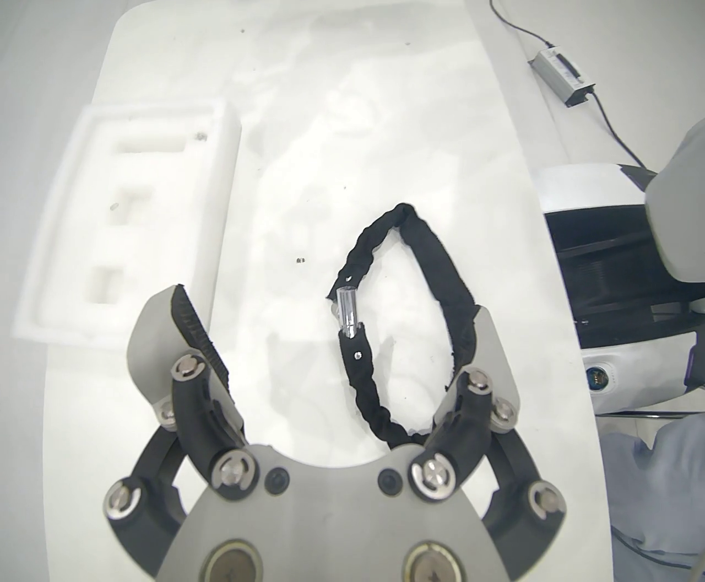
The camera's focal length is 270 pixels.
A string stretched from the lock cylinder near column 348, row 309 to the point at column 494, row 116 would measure 328 millimetres.
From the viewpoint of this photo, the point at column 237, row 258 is 302 millimetres away.
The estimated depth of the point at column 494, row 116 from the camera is 333 millimetres.
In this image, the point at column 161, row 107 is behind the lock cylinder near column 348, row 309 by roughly 52 millimetres.
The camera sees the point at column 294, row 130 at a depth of 338 millimetres.
